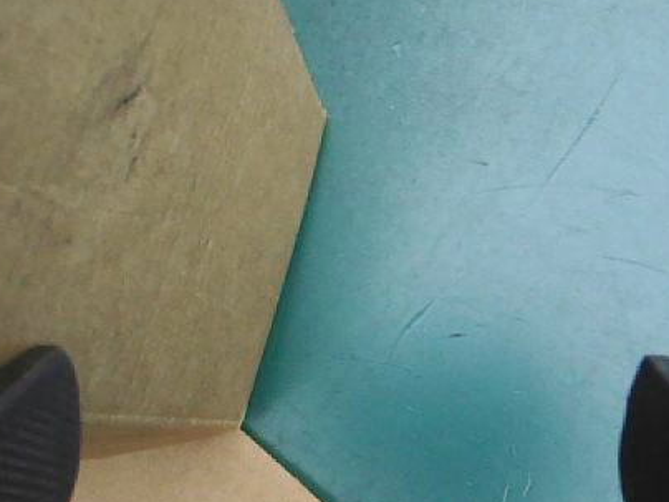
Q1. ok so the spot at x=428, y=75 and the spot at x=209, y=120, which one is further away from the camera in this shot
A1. the spot at x=428, y=75

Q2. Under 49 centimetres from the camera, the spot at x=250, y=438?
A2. yes

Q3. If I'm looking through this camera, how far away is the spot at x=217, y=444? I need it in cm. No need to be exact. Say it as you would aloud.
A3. twenty-six centimetres

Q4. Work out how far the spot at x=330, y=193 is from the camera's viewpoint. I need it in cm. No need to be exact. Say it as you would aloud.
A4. twenty-seven centimetres

